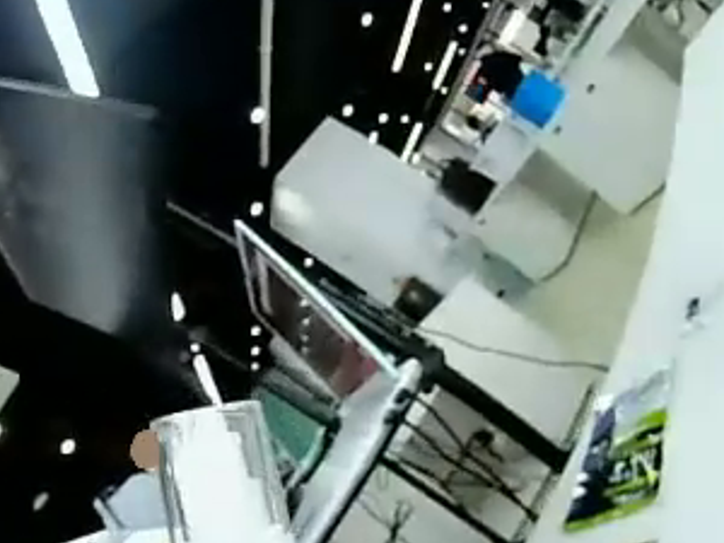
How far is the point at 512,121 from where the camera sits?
3.199 m

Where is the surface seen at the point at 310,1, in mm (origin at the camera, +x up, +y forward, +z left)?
(2184, 3673, 292)

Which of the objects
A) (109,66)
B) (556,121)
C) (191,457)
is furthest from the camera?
(556,121)

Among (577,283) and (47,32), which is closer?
(47,32)

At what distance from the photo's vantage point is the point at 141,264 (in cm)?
67.3

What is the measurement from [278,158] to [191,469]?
4.964m

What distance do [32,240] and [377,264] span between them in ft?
13.590

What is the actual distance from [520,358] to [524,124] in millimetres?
1710

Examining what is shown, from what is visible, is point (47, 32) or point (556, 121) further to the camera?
point (556, 121)

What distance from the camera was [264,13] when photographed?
10.598ft

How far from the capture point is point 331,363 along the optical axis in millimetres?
675

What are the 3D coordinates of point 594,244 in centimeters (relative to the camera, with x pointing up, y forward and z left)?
(24.5, 319.8, -157.1)

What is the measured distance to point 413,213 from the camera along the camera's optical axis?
15.174ft

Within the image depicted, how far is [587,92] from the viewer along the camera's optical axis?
238.4cm

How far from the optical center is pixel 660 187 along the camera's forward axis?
2.495 m

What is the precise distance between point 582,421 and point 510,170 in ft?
6.154

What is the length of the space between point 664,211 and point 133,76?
2.833 m

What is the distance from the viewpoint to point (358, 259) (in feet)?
16.176

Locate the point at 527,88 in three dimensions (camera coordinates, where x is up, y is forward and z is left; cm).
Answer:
(112.7, 283.5, -101.8)

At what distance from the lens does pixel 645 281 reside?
55.5 centimetres

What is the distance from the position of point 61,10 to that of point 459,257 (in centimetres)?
348.7

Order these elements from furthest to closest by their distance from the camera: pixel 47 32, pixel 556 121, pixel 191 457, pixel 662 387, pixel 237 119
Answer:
pixel 237 119
pixel 556 121
pixel 47 32
pixel 662 387
pixel 191 457

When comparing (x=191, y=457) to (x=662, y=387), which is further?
(x=662, y=387)
